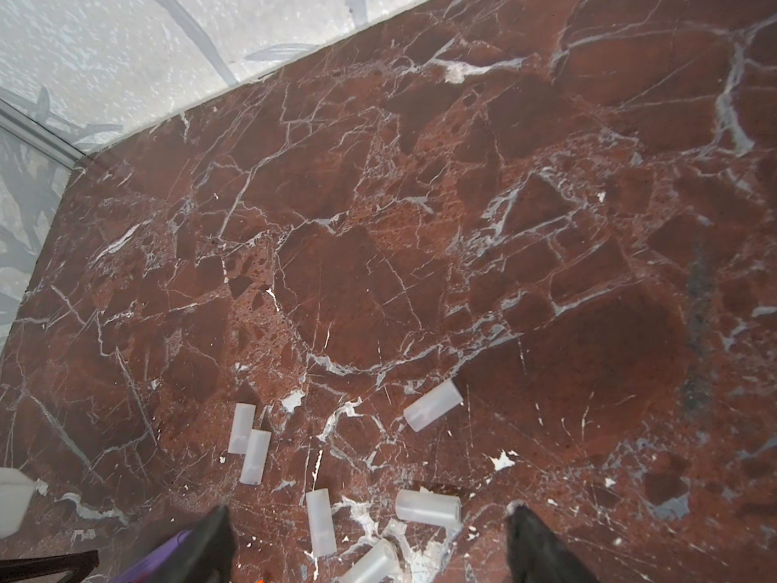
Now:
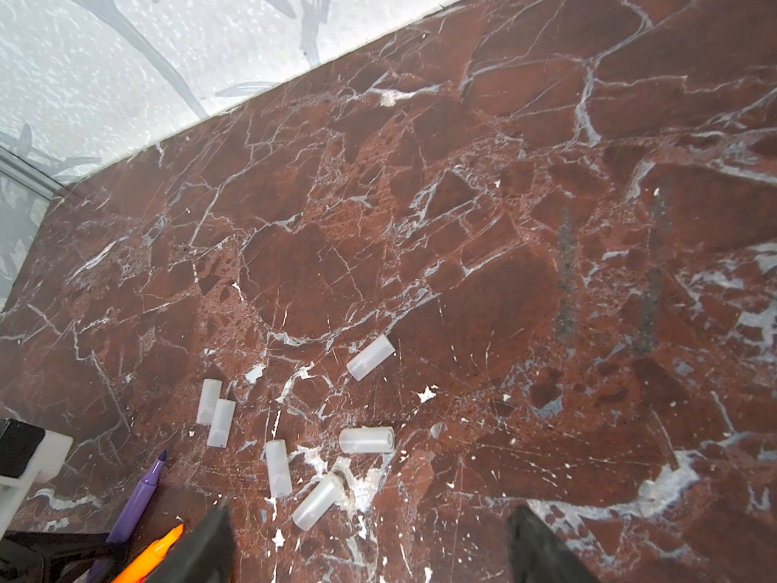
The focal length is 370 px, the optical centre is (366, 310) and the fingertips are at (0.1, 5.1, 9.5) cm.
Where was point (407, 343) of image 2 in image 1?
[478, 392]
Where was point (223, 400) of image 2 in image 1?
[257, 431]
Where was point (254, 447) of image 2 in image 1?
[292, 489]
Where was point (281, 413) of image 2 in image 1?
[323, 454]
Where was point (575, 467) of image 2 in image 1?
out of view
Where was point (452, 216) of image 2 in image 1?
[539, 234]
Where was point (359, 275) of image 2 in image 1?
[417, 297]
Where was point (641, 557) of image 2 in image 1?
out of view
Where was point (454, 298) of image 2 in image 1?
[539, 343]
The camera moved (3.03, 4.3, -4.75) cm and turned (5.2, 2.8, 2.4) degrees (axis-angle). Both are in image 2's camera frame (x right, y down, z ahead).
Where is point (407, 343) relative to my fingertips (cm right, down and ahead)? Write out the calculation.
Same point in image 1: (478, 392)
Lens distortion: small
Without the rotation = (478, 392) rotated by (-5.2, -2.8, -2.4) degrees = (465, 422)
Shift in y = 422 - 343 = 79 px
Pixels from centre = 422 - 310 = 112 px
Depth = (focal length × move down - pixels from centre × move ahead) / shift = (370 × 4.3 - 112 × (-4.75)) / 79 = (1591 - (-532)) / 79 = 2123 / 79 = 26.9 cm
Right of the camera = (x - centre x) × depth / focal length = (407 - 366) × 26.9 / 370 = 3.0 cm
Down from the camera = (y - centre y) × depth / focal length = (343 - 310) × 26.9 / 370 = 2.4 cm
From the fingertips = (right, down, depth) - fingertips = (3.0, 2.4, 26.9) - (0.1, 5.1, 9.5) = (2.9, -2.7, 17.4) cm
Between the fingers? no
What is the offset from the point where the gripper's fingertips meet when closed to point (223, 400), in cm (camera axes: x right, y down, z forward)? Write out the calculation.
Same point in image 1: (257, 431)
Lens distortion: small
Without the rotation = (257, 431) rotated by (-5.2, -2.8, -2.4) degrees = (239, 477)
Shift in y = 477 - 400 = 77 px
Pixels from centre = 477 - 310 = 167 px
Depth = (focal length × move down - pixels from centre × move ahead) / shift = (370 × 4.3 - 167 × (-4.75)) / 77 = (1591 - (-793.25)) / 77 = 2384.25 / 77 = 31.0 cm
Right of the camera ≈ -12.0 cm
Down from the camera ≈ 7.0 cm
From the fingertips = (right, down, depth) - fingertips = (-12.0, 7.0, 31.0) - (0.1, 5.1, 9.5) = (-12.1, 1.9, 21.5) cm
Between the fingers? no
